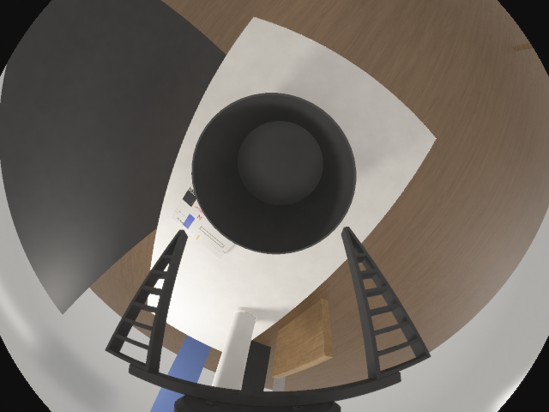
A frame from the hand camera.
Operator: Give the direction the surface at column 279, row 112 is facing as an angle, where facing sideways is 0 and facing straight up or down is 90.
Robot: 13°
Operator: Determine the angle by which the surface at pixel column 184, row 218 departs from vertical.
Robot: 90°
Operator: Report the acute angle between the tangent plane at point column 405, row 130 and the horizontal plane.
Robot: 0°
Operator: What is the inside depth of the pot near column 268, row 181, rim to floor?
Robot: 151 mm
